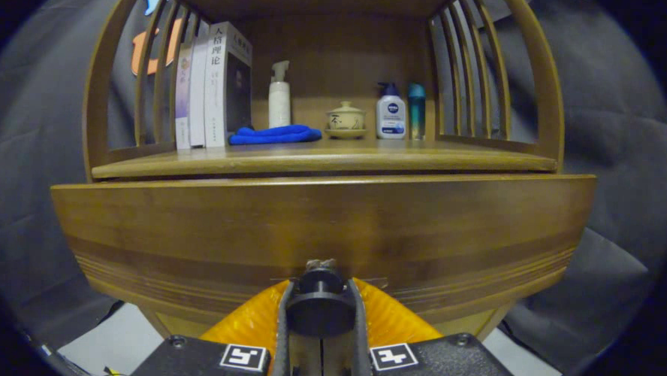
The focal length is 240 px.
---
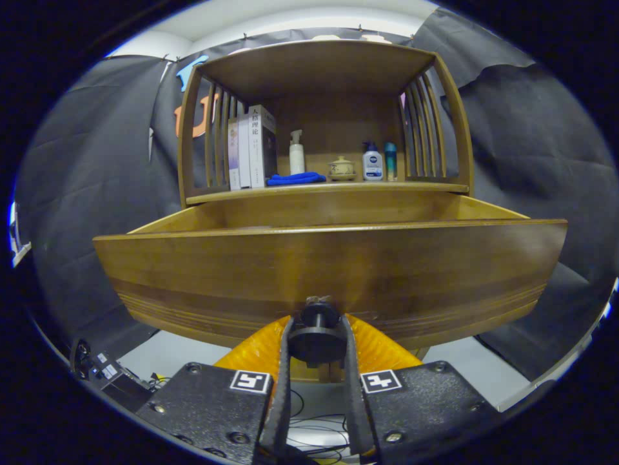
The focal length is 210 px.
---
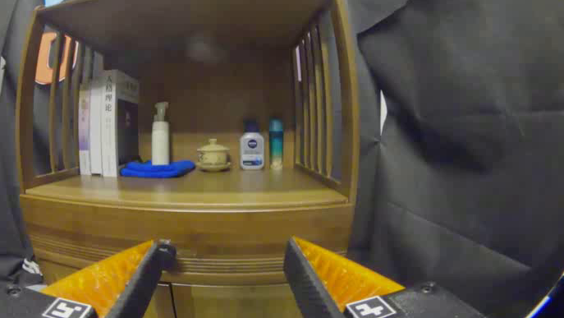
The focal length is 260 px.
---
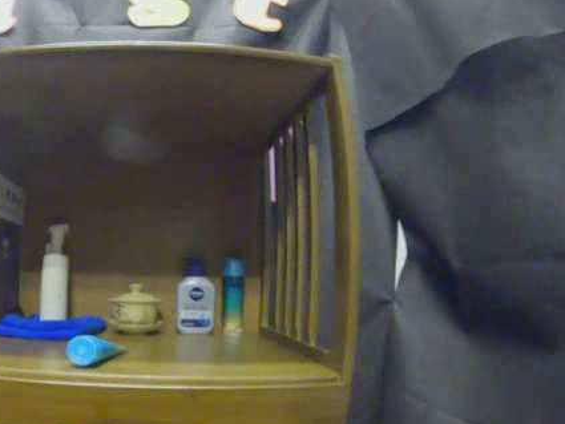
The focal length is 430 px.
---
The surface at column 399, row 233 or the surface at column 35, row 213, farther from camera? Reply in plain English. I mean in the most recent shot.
Measured from the camera, the farther of the surface at column 399, row 233 and the surface at column 35, row 213 is the surface at column 399, row 233.
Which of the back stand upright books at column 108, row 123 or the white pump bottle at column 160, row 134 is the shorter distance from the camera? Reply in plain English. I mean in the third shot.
Out of the back stand upright books at column 108, row 123 and the white pump bottle at column 160, row 134, closest to the camera is the back stand upright books.
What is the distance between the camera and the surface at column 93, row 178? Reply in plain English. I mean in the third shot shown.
The estimated depth of the surface at column 93, row 178 from the camera is 457 millimetres.
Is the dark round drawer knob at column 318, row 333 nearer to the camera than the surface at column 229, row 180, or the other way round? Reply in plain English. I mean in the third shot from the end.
In the comparison between the surface at column 229, row 180 and the dark round drawer knob at column 318, row 333, the closer to the camera is the dark round drawer knob at column 318, row 333.
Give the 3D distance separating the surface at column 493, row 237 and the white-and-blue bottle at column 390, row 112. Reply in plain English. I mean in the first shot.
The direct distance between the surface at column 493, row 237 and the white-and-blue bottle at column 390, row 112 works out to 388 millimetres.
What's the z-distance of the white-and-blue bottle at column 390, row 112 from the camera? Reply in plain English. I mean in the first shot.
The white-and-blue bottle at column 390, row 112 lies at roughly 473 millimetres from the camera.
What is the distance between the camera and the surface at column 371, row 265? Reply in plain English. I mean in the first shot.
Looking through the camera, the surface at column 371, row 265 is about 156 millimetres away.
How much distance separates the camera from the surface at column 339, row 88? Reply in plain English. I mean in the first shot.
The distance between the lens and the surface at column 339, row 88 is 489 millimetres.
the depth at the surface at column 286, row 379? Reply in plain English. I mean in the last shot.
From the lens, the surface at column 286, row 379 is about 401 millimetres away.
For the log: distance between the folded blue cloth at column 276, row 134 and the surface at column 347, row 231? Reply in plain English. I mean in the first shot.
The Euclidean distance from the folded blue cloth at column 276, row 134 to the surface at column 347, row 231 measures 282 millimetres.
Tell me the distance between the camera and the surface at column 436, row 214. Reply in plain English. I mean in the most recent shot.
The estimated depth of the surface at column 436, row 214 from the camera is 962 millimetres.
